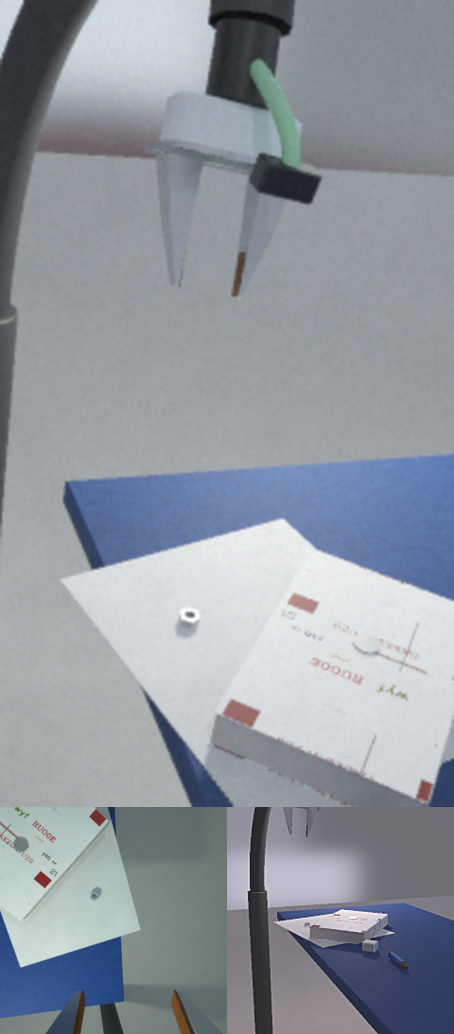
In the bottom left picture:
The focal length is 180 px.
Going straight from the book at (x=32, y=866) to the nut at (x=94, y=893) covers 12.0 centimeters.
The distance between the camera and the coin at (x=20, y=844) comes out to 31.5 centimeters.
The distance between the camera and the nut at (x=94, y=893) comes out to 36.6 centimeters.
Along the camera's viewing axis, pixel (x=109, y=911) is 38.1 centimeters out.
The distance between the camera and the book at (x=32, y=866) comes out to 32.2 centimeters.
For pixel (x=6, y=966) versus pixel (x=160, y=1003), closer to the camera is pixel (x=6, y=966).
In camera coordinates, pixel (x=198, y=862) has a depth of 132.4 centimeters.
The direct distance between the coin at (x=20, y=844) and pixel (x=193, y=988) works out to 147.9 centimeters.
